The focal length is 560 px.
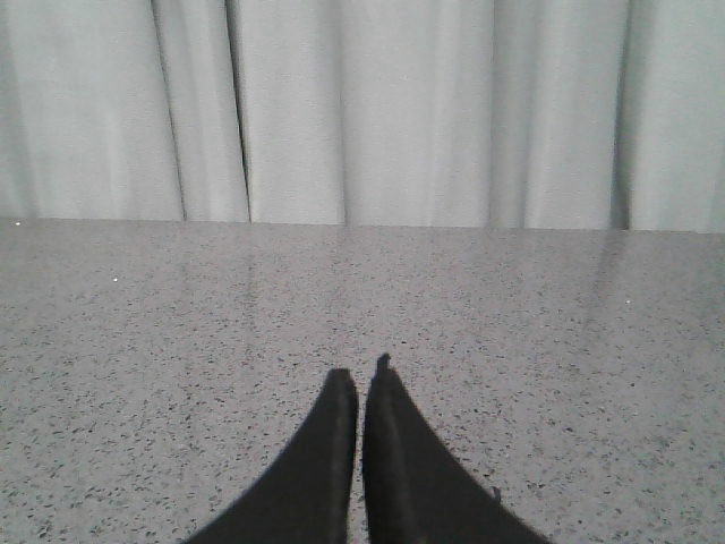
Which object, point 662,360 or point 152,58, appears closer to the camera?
point 662,360

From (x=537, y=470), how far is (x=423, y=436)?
0.19 meters

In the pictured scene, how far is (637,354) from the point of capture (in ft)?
1.16

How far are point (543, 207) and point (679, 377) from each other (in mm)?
310

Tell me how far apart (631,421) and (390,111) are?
41.3cm

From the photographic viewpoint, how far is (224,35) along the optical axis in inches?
22.16

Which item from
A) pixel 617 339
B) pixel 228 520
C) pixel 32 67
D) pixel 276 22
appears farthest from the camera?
pixel 32 67

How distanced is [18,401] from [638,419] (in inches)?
12.82

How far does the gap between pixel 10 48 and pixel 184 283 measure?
1.133 ft

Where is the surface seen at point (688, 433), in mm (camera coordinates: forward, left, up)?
(279, -161, -91)

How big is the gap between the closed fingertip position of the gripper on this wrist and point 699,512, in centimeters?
19.3

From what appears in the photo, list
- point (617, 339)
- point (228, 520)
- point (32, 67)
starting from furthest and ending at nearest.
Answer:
1. point (32, 67)
2. point (617, 339)
3. point (228, 520)

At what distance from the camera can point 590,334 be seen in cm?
37.8

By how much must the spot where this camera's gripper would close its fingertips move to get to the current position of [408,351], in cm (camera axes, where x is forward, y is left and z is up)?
(23.5, -2.9, -3.2)

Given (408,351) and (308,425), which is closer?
(308,425)

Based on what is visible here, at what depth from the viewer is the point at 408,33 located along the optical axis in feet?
1.91

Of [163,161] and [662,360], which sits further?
[163,161]

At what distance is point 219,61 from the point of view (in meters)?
0.57

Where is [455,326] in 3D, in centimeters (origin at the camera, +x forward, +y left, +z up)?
(38.7, -6.4, -5.4)

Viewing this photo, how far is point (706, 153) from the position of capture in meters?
0.58

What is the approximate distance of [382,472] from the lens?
0.08 m

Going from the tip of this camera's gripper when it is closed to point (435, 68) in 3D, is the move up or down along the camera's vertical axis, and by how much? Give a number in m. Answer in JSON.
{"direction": "up", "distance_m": 0.214}

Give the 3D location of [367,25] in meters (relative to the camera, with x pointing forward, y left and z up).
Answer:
(0.589, -0.005, 0.235)

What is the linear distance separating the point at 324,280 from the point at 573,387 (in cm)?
21.7

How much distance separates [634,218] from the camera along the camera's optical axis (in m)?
0.62

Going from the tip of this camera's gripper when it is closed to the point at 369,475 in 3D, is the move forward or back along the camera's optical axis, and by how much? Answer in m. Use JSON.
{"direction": "back", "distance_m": 0.019}

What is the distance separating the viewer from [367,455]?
100mm
